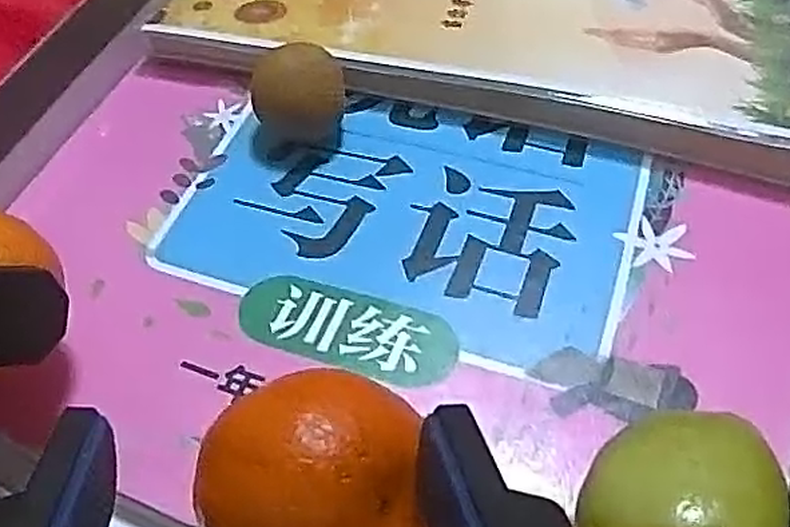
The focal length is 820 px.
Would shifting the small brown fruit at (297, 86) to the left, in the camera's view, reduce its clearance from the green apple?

no

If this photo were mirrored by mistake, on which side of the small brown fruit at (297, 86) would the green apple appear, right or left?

left

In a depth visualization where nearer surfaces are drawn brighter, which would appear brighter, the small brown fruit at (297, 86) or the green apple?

the green apple

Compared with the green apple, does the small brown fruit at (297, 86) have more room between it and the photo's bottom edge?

yes

